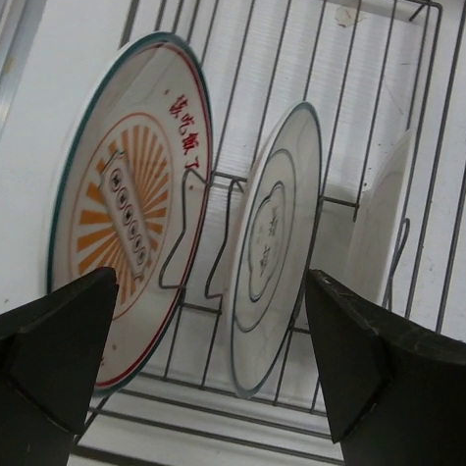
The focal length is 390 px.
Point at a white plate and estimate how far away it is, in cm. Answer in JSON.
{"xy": [276, 223], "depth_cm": 25.3}
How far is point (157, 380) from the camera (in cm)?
32.6
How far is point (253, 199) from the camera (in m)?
0.198
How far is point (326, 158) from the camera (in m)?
0.342
